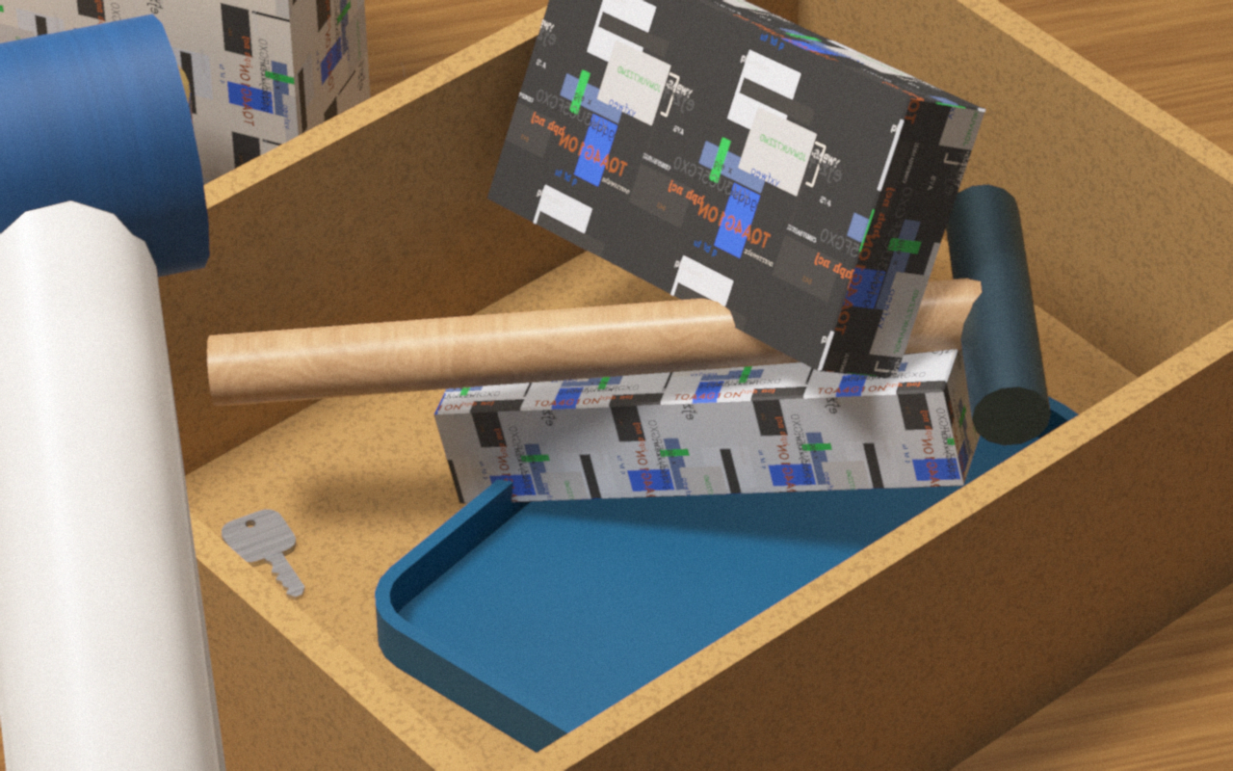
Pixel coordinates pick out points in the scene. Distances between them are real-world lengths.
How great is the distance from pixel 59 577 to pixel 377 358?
1.657 ft

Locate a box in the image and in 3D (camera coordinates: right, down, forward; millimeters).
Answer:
(742, 169), at (44, -75, 1581)

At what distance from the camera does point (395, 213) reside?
167.2 cm

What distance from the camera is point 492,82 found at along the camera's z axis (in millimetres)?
1670

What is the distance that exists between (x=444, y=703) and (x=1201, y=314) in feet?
1.029

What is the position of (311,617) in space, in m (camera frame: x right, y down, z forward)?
(-0.108, 0.082, 1.615)

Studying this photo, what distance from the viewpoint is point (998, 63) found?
168.3cm

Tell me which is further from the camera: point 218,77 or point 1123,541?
point 218,77

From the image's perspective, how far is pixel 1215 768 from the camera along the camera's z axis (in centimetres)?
156.1

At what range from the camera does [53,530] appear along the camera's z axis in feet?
3.563

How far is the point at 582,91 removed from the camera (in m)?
1.639

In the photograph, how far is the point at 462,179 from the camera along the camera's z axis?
168.8cm

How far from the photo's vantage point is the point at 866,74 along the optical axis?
5.081 feet

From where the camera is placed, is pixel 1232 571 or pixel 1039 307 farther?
pixel 1039 307

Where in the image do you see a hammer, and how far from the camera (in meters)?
[665,339], 1.579 meters

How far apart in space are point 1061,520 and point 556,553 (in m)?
0.204

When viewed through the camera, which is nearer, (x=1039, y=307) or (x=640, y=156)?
(x=640, y=156)

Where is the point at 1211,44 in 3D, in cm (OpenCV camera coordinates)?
(24.3, -13.9, 185.8)

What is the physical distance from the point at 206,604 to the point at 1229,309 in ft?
1.316
